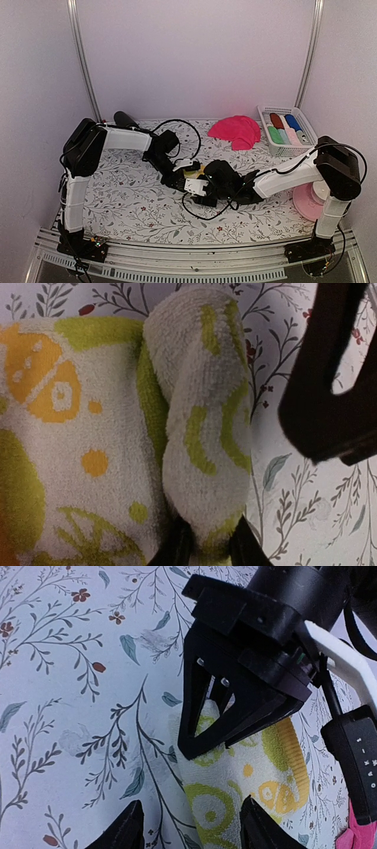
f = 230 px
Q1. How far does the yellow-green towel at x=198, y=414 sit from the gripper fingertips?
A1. 5.3 centimeters in a straight line.

